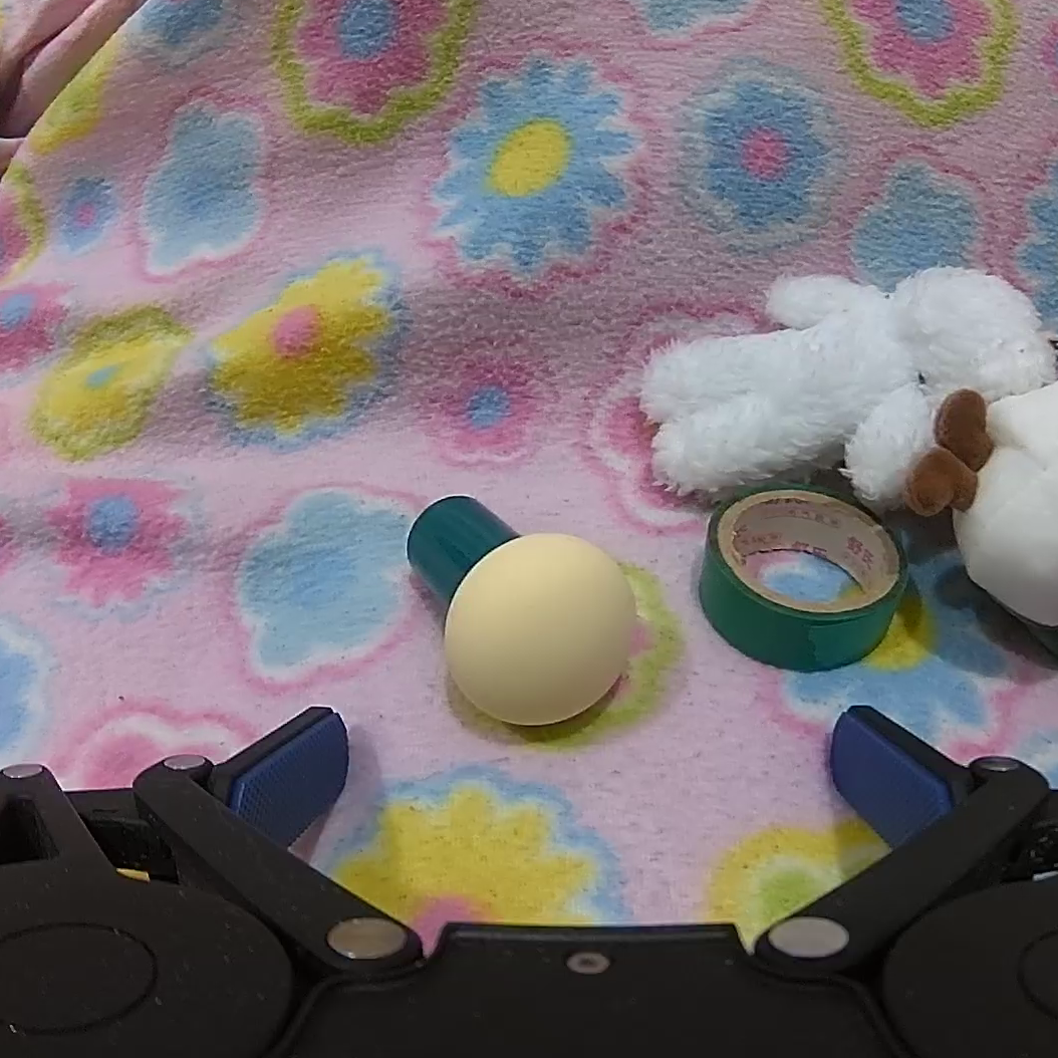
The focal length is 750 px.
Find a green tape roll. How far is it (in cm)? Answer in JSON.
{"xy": [776, 629], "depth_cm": 15.6}
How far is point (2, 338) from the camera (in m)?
0.19
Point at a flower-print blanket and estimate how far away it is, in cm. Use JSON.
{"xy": [352, 199], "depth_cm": 20.9}
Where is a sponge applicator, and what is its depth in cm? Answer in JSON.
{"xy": [542, 610], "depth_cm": 13.4}
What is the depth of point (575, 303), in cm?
20.3
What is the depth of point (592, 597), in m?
0.14
